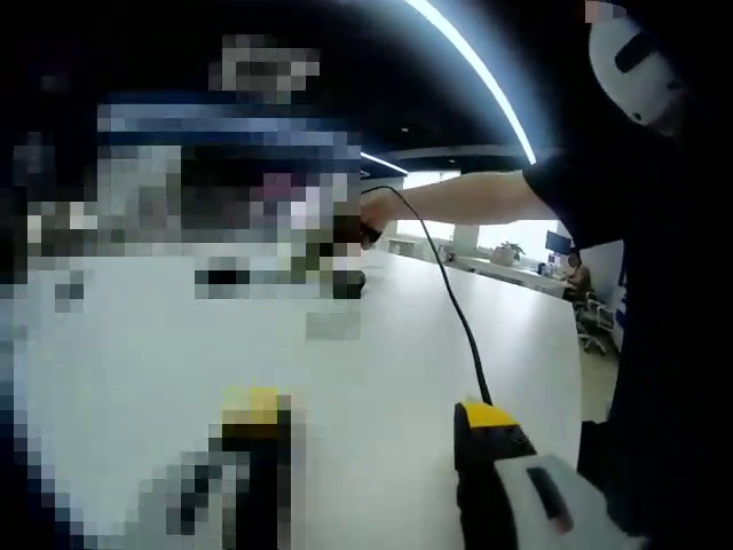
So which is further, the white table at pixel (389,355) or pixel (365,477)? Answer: the white table at pixel (389,355)
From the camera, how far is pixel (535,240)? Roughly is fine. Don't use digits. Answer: three hundred sixty-one centimetres
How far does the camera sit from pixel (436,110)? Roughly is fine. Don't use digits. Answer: two hundred seventy-six centimetres
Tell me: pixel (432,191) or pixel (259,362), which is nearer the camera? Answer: pixel (259,362)
